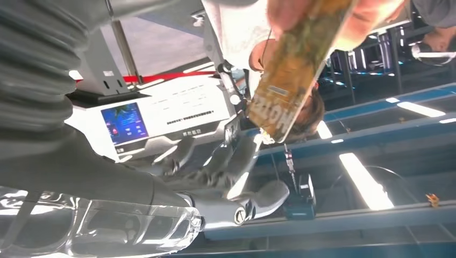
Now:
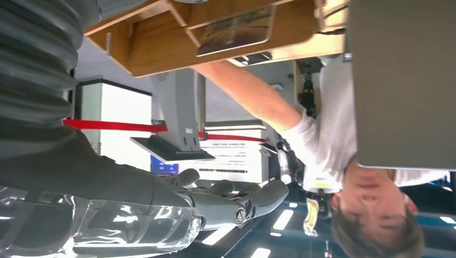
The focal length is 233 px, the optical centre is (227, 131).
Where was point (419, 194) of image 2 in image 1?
[368, 84]
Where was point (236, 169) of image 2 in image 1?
[202, 111]
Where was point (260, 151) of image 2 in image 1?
[218, 86]
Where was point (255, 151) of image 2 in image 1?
[214, 89]
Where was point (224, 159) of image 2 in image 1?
[187, 105]
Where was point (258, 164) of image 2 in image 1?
[221, 100]
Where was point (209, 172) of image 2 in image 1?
[178, 123]
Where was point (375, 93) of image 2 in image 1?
out of view
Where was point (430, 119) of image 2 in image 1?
out of view
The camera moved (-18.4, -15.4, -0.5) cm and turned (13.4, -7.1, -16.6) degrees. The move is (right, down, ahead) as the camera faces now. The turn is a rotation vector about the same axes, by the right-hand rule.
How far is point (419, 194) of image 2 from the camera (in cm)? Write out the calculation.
Same point in image 1: (368, 84)
Lens distortion: small
Corrected for the turn = (368, 84) rotated by (-13.4, 7.1, 16.6) degrees = (411, 187)
Shift in x = 411 - 419 = -8 px, too small to triangulate
Depth ~ 456.8 cm
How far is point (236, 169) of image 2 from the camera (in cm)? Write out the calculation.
Same point in image 1: (202, 111)
Lens distortion: small
Corrected for the turn = (202, 111) rotated by (-13.4, 7.1, 16.6) degrees = (230, 163)
Shift in x = 230 - 236 = -6 px, too small to triangulate
Depth ~ 579.4 cm
